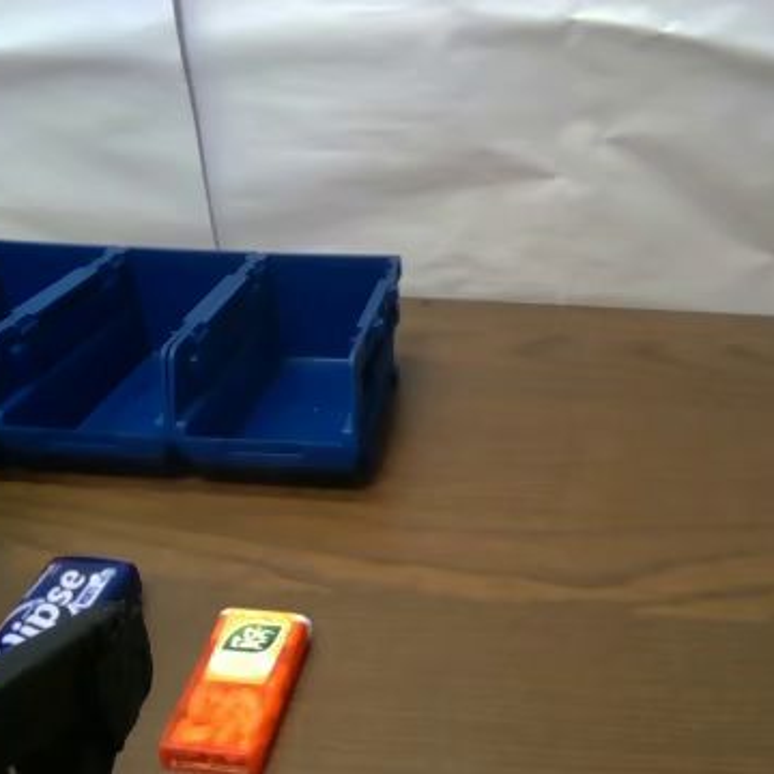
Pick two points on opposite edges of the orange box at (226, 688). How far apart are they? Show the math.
Physical size: about 3.8 cm
Edges: (192, 676), (283, 710)
Size in the image = sqrt((283 - 192)^2 + (710 - 676)^2) = 97 px
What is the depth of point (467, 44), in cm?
50.9
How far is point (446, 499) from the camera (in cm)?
38.5
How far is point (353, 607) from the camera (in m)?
0.32
